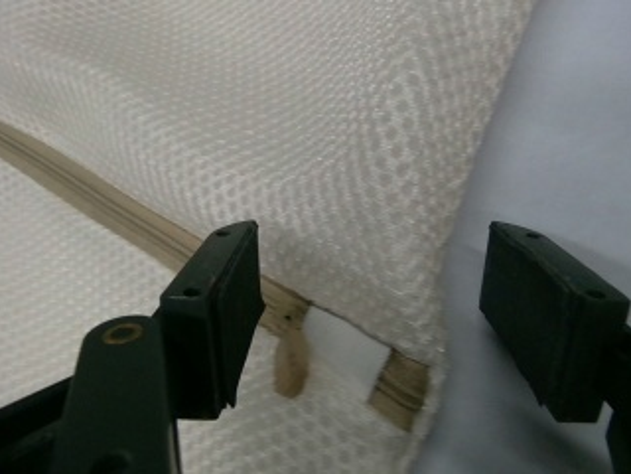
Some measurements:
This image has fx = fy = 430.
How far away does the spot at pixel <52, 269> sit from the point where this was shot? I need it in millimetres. 168 mm or so.
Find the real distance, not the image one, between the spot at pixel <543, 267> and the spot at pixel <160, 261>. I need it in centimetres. I'd say 11.6 cm.
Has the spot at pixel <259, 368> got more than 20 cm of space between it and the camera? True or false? False
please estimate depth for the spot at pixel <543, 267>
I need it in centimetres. The camera is 7.3 cm from the spot at pixel <543, 267>.
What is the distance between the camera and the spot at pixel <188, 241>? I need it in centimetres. Looks like 14.0 cm.
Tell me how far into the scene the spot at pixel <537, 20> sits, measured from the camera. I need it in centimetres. Roughly 12.6 cm.
